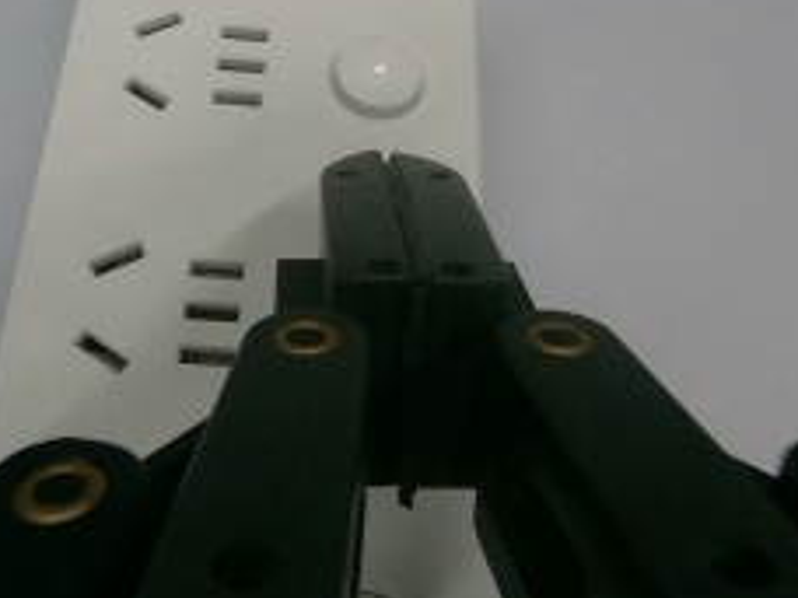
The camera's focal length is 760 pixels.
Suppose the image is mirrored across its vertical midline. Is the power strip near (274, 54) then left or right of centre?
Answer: right
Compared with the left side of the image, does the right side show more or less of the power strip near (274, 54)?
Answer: less
